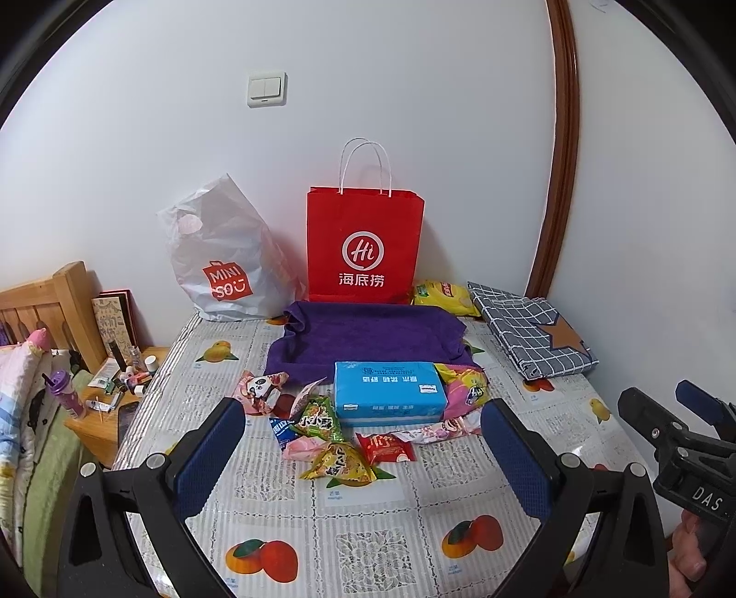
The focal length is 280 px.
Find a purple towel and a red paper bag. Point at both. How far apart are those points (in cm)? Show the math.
Purple towel: at (323, 335), depth ~ 57.4 cm
Red paper bag: at (361, 233), depth ~ 54.8 cm
Offset in the image plane ~ 21.9 cm
Depth offset = 57.4 - 54.8 = 2.6 cm
Total distance = sqrt(offset in the image plane**2 + depth offset**2) = sqrt(21.9**2 + 2.6**2) = 22.1 cm
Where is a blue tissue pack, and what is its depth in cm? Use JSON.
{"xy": [374, 393], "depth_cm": 37.6}
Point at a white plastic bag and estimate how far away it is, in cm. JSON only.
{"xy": [228, 262], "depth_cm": 49.9}
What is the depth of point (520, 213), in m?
0.684
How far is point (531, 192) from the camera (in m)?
0.652
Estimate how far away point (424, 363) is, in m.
0.436
